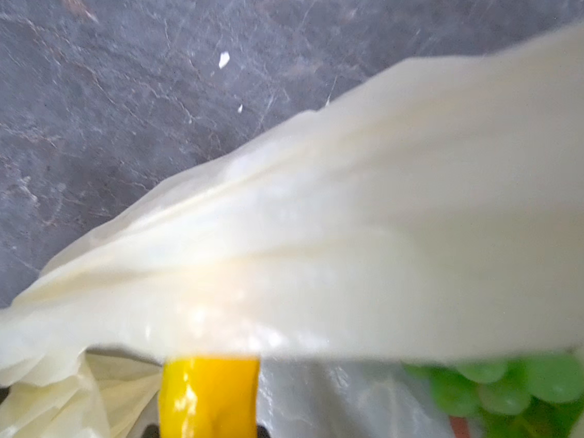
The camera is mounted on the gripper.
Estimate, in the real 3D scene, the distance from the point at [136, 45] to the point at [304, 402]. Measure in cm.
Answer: 23.4 cm
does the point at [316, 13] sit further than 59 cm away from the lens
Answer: no
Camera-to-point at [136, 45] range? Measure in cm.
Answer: 22.3 cm
